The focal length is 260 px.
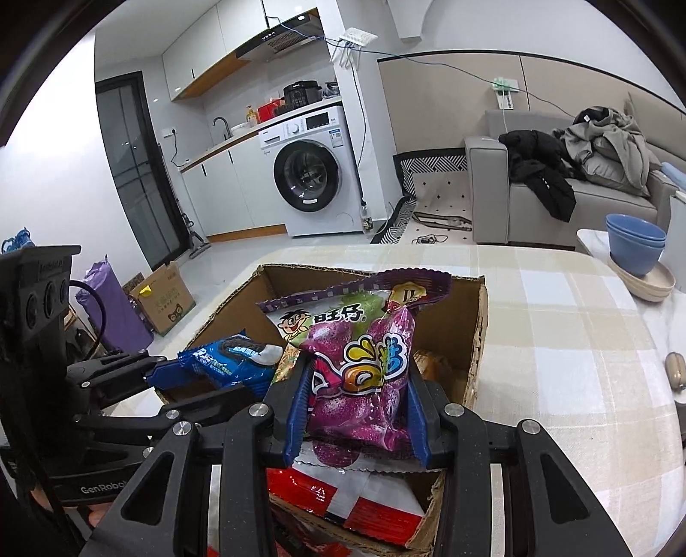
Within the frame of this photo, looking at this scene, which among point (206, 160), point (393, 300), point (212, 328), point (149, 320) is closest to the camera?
point (393, 300)

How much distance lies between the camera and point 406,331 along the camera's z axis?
113 mm

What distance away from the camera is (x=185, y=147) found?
2.107 m

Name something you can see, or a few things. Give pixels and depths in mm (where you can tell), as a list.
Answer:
- purple candy bag [365, 356]: 114 mm
- open cardboard box [477, 316]
- blue Oreo packet [230, 357]

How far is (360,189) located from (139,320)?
5.847 ft

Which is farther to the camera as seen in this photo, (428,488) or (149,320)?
(149,320)

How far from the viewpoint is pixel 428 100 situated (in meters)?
1.615

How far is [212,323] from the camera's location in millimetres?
213

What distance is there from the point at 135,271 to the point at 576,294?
7.454ft

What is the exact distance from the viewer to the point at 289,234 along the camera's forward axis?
88.71 inches

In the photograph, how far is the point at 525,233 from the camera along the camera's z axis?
1.264 meters

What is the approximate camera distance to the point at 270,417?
74 millimetres

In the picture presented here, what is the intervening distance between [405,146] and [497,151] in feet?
3.521

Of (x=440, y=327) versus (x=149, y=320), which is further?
(x=149, y=320)

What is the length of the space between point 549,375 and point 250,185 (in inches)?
95.10

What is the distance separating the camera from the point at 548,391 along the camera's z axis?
0.201 metres

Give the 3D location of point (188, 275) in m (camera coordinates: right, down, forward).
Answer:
(-1.568, -0.213, 2.107)

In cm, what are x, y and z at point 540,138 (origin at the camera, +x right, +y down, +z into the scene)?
(107.9, -93.1, 103.3)
